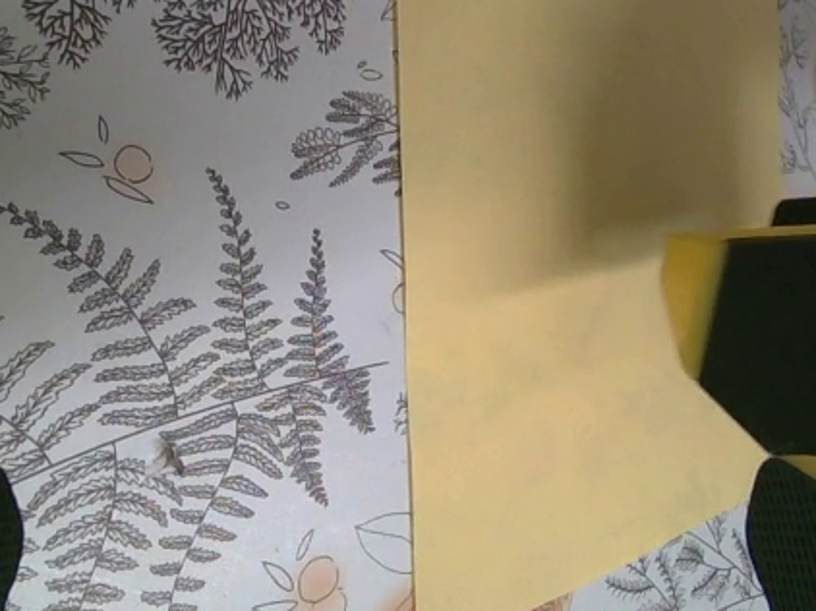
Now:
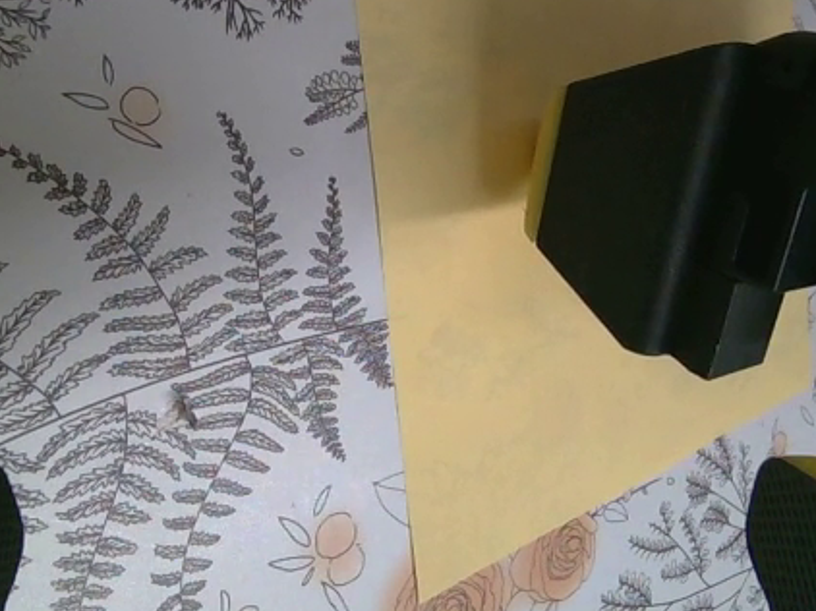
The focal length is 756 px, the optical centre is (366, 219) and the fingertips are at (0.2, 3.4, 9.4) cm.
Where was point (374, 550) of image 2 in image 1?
[355, 594]
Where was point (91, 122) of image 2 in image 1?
[86, 180]
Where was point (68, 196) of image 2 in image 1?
[63, 250]
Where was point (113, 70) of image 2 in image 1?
[107, 130]
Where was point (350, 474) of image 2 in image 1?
[333, 518]
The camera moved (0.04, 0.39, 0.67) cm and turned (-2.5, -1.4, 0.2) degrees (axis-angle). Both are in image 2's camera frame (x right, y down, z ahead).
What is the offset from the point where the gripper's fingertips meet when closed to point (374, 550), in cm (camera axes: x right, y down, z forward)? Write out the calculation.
In image 1: (355, 594)
Lens distortion: small
Without the rotation = (355, 594) rotated by (2.5, 1.4, -0.2) degrees = (375, 554)
Parallax in y = 554 - 550 = 4 px, too small to triangulate
Estimated depth ≈ 17.1 cm
Right of the camera = (x - centre x) * depth / focal length = (374 - 366) * 17.1 / 756 = 0.2 cm
Down from the camera = (y - centre y) * depth / focal length = (550 - 219) * 17.1 / 756 = 7.5 cm
Offset = (right, down, depth) - fingertips = (0.2, 7.5, 17.1) - (0.2, 3.4, 9.4) = (0.0, 4.1, 7.7) cm
Between the fingers? no
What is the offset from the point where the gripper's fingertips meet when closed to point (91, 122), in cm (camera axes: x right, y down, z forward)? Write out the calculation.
In image 1: (86, 180)
Lens distortion: small
Without the rotation = (86, 180) rotated by (2.5, 1.4, -0.2) degrees = (106, 148)
Parallax in y = 148 - 122 = 26 px
Pixels from centre = 148 - 219 = -71 px
Depth = (focal length * move down - pixels from centre * move ahead) / parallax = (756 * 0.39 - (-71) * 0.67) / 26 = (294.84 - (-47.57)) / 26 = 342.41 / 26 = 13.2 cm
Right of the camera = (x - centre x) * depth / focal length = (91 - 366) * 13.2 / 756 = -4.8 cm
Down from the camera = (y - centre y) * depth / focal length = (122 - 219) * 13.2 / 756 = -1.7 cm
Offset = (right, down, depth) - fingertips = (-4.8, -1.7, 13.2) - (0.2, 3.4, 9.4) = (-5.0, -5.1, 3.8) cm
Between the fingers? no
